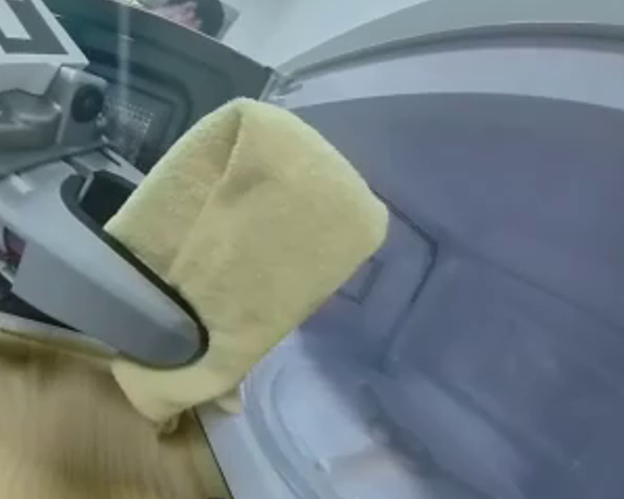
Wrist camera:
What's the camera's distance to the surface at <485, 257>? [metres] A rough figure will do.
0.35 m.
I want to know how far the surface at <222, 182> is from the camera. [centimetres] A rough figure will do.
11 cm.
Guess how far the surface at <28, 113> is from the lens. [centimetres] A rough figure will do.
11 cm.
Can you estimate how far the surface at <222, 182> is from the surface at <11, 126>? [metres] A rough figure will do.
0.10 m.
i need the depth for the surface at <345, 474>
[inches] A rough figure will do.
6 in.
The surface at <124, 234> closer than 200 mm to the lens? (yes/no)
Yes.
